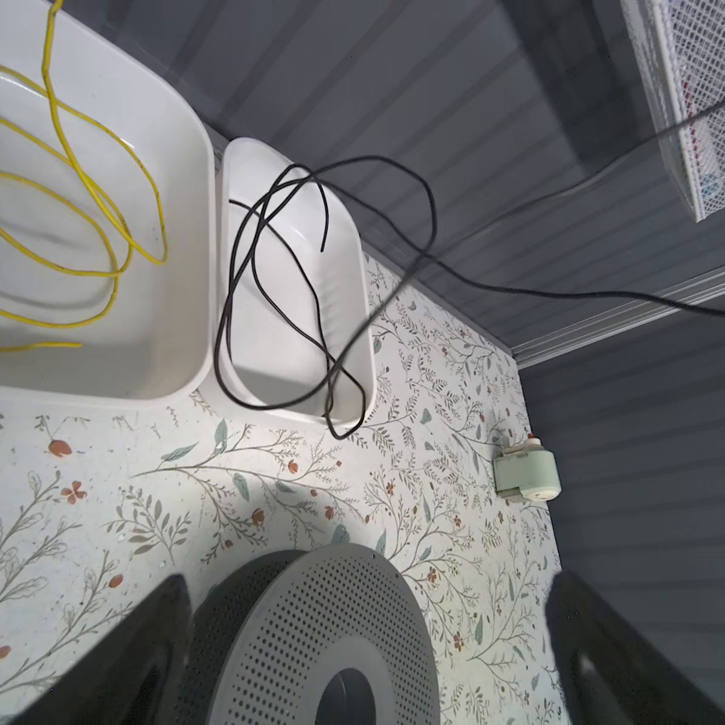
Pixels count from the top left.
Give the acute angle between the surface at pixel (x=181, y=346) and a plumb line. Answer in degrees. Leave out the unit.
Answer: 10
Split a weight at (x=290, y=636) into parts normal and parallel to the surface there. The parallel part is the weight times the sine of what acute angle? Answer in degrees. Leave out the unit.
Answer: 1
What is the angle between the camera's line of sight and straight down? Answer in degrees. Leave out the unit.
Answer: 53
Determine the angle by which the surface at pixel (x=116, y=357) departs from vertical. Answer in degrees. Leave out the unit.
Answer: 89
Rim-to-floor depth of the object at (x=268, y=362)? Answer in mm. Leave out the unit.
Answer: 63
